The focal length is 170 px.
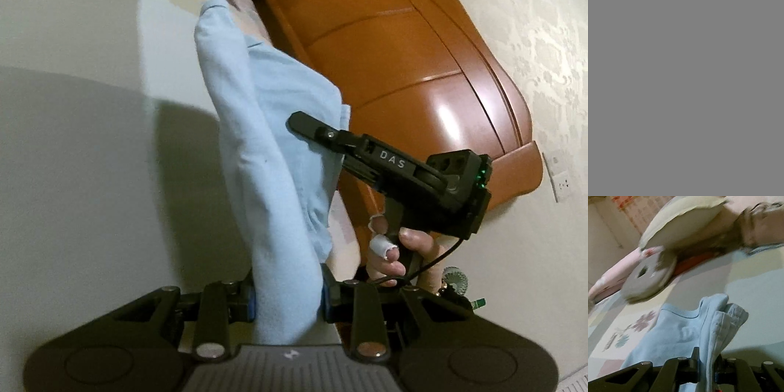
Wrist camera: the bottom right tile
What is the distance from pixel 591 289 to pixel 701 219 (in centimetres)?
132.3

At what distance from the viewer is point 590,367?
0.544m

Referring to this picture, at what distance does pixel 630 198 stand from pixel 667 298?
8.260 ft

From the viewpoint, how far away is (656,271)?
75.5cm

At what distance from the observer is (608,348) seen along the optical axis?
585mm

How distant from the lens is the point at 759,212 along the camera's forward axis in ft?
1.653

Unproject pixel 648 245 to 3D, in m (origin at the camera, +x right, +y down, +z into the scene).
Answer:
(-0.169, -0.215, 0.713)

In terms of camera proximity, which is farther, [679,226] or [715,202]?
[679,226]

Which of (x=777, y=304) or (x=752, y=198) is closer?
(x=777, y=304)

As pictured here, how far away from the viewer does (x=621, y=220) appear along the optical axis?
104.96 inches

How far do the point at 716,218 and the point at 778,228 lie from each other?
29.4cm

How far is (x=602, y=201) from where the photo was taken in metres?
2.474

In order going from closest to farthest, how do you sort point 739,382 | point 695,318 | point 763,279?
point 739,382
point 695,318
point 763,279

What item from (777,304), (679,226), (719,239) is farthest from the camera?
(719,239)

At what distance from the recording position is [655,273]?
0.749m

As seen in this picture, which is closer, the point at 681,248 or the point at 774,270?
the point at 774,270

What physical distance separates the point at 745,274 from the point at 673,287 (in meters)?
0.307

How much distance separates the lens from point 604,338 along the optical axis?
2.244ft

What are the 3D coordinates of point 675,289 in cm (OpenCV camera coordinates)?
(-4.0, -1.7, 64.9)

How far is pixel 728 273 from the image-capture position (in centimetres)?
51.9

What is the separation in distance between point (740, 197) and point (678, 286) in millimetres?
504

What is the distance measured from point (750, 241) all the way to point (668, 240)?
0.352 meters

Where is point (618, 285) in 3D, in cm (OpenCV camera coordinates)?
(-53.3, -7.3, 125.7)
